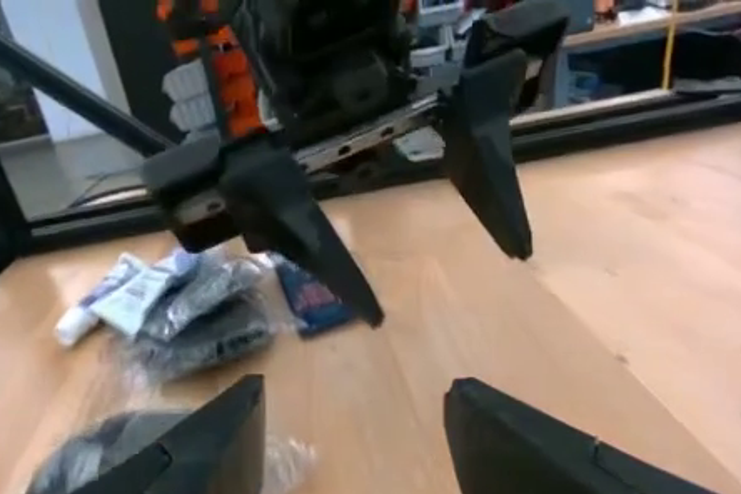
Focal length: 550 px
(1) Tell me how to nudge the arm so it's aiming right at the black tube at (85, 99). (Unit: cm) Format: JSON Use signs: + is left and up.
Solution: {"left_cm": 19.5, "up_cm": 5.7}
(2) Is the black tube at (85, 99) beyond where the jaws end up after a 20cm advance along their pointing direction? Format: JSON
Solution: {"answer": true}
